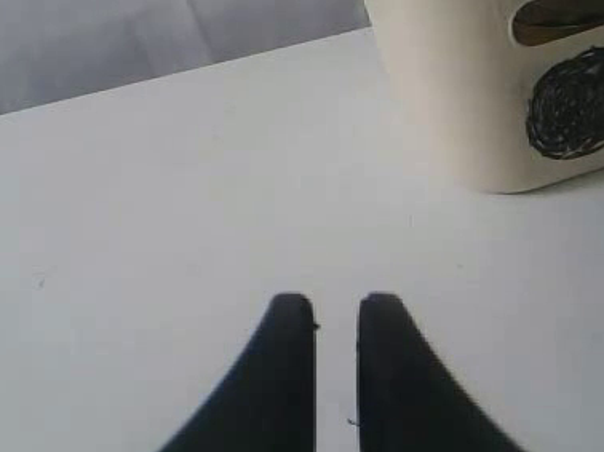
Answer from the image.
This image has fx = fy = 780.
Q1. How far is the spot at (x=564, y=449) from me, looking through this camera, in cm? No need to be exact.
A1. Its depth is about 31cm.

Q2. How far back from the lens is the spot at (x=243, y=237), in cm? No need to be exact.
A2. Approximately 49cm.

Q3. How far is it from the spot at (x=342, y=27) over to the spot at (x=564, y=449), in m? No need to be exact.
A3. Looks like 0.54m.

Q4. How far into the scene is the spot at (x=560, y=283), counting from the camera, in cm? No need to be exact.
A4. I'd estimate 38cm.

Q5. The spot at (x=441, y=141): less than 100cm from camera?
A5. yes

